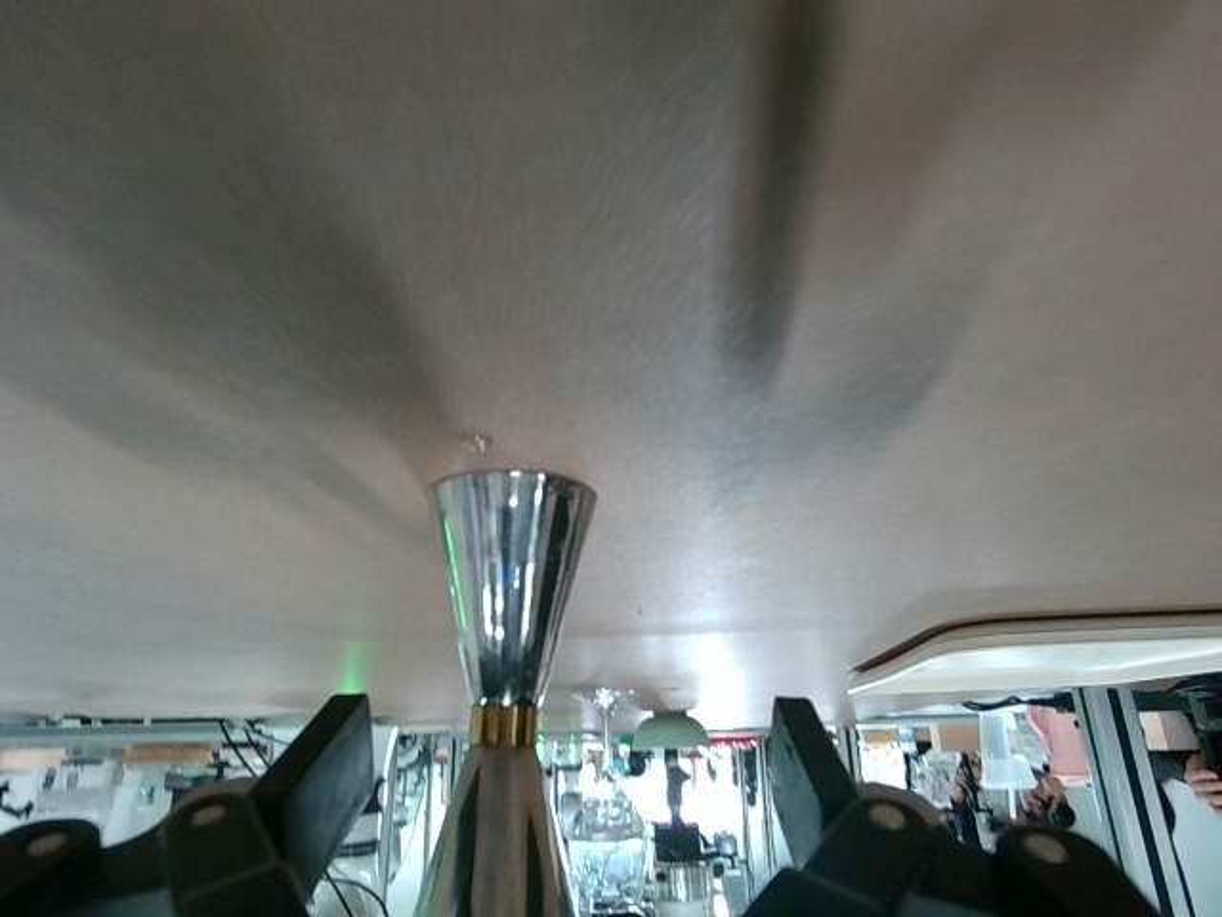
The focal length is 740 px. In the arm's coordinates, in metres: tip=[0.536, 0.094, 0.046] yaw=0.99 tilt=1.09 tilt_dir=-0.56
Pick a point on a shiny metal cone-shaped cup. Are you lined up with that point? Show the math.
Shiny metal cone-shaped cup: at (510, 526)
Going straight down, the gripper lands at: (569, 646)
Gap right in the image: about -0.011 m
Gap up in the image: about 0.020 m
Image right, in the arm's axes = (cos(yaw), sin(yaw)) = (cos(0.99), sin(0.99)) = (0.549, 0.836)
Image up, in the arm's axes = (-sin(yaw), cos(yaw)) = (-0.836, 0.549)
Move = gap right * image right + gap up * image up = -0.011 * (0.549, 0.836) + 0.020 * (-0.836, 0.549) = (-0.023, 0.002) m
Goal = tip + move = (0.536, 0.094) + (-0.023, 0.002) = (0.513, 0.096) m
Distance to move = sqrt((-0.023)^2 + 0.002^2) = 0.023 m
Lined up (within 0.02 m)? 0.023 >= 0.02, so no
